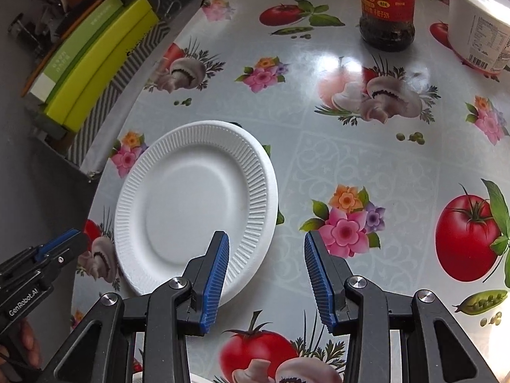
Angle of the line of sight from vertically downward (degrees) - 27 deg
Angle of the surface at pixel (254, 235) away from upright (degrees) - 64 deg
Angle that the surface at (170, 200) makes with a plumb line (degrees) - 88 deg
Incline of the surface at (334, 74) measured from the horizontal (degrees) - 0 deg
